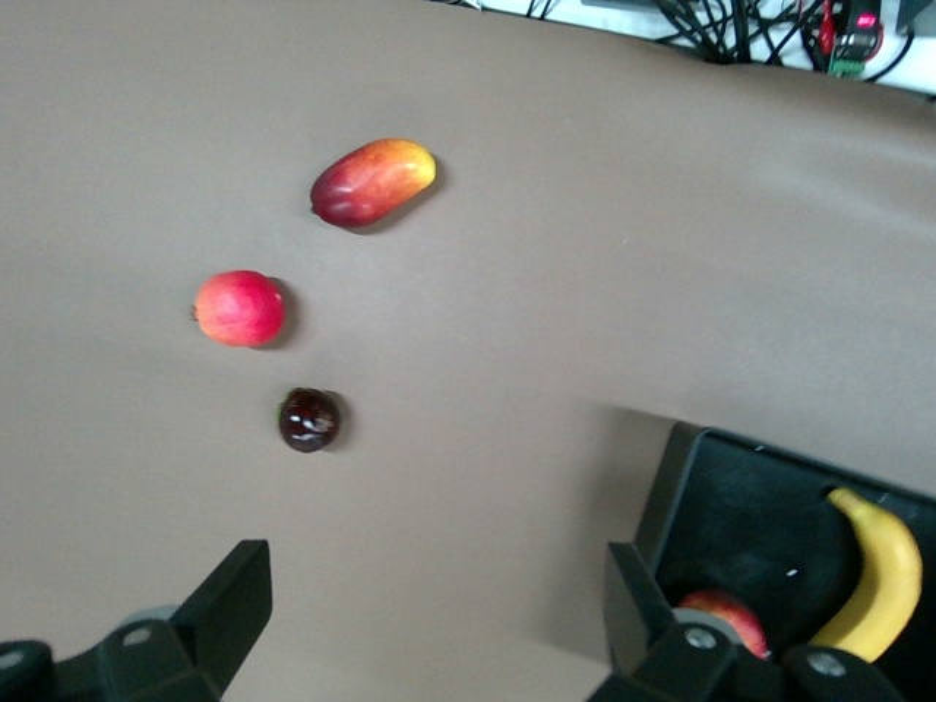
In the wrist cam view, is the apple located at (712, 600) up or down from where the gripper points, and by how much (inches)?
Down by 7.4 inches.
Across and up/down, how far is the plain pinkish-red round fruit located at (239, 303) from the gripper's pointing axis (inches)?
Left by 8.1 inches and up by 3.2 inches.
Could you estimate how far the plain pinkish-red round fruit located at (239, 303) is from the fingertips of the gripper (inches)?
16.7 inches.
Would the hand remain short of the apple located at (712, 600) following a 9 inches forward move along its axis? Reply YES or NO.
YES.
